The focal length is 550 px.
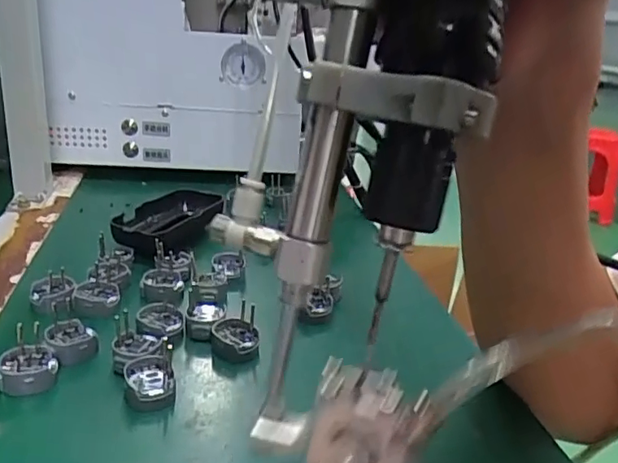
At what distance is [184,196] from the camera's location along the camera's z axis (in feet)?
1.671

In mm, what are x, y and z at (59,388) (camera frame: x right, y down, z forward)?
(-128, 81, 279)

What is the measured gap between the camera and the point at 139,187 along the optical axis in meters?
0.619

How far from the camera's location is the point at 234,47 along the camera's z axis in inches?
23.40

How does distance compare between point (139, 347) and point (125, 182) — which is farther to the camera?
point (125, 182)

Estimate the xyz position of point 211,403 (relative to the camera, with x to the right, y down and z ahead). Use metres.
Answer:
(-0.050, 0.088, 0.280)

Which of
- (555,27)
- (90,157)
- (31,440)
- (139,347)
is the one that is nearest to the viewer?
(555,27)

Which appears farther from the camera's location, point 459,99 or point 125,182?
point 125,182

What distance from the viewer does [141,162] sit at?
0.616 meters

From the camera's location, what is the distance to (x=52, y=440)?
0.809ft

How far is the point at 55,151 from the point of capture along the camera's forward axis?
23.54 inches

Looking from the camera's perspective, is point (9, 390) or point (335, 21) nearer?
point (335, 21)

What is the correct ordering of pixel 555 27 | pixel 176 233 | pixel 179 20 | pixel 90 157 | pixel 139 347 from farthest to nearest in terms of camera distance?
pixel 90 157
pixel 179 20
pixel 176 233
pixel 139 347
pixel 555 27

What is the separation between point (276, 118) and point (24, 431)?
45.6 centimetres

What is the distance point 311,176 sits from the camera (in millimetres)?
159

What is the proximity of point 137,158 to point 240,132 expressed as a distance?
0.123 metres

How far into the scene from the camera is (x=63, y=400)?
10.72 inches

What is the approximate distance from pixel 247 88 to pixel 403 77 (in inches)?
18.90

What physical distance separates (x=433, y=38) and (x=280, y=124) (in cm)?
51.0

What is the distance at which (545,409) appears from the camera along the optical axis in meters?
0.303

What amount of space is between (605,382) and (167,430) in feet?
0.744

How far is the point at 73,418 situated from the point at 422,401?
17.6 cm

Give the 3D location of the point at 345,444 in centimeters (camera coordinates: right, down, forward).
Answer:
(1.1, 6.3, 16.4)
